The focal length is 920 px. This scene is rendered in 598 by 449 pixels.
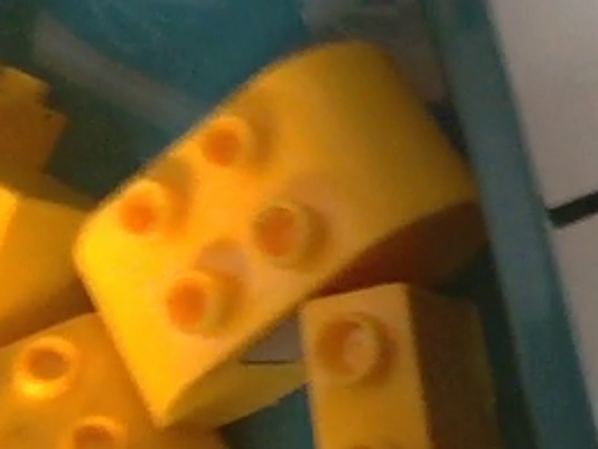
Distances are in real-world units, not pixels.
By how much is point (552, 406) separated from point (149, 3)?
0.455ft

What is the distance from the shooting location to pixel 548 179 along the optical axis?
6.08 inches

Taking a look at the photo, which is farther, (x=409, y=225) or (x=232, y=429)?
(x=232, y=429)

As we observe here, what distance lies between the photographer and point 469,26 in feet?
0.308

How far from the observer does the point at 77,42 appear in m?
0.201

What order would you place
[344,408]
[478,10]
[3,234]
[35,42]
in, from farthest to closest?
1. [35,42]
2. [3,234]
3. [344,408]
4. [478,10]

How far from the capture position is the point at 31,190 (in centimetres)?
16.3

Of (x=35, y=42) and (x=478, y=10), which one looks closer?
(x=478, y=10)

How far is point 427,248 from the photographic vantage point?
136mm

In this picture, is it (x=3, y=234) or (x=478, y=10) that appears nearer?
(x=478, y=10)

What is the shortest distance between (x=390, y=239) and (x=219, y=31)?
7.9 centimetres

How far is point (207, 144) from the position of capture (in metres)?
0.132

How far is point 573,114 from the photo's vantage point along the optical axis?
15.5cm

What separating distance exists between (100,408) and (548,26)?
9.9cm

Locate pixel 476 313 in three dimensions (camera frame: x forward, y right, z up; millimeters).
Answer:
(146, 29, -14)

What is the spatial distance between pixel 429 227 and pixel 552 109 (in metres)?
0.042

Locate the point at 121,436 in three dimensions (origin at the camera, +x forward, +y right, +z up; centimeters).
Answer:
(14.3, -2.7, -3.2)

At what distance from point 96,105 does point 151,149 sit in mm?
18

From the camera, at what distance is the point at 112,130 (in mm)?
193

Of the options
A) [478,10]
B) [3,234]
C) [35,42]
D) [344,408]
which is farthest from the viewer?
[35,42]

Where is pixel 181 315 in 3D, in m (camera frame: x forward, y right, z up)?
(0.130, -0.016, -0.013)

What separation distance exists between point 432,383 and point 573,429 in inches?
1.46

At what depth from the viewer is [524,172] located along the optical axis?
89mm
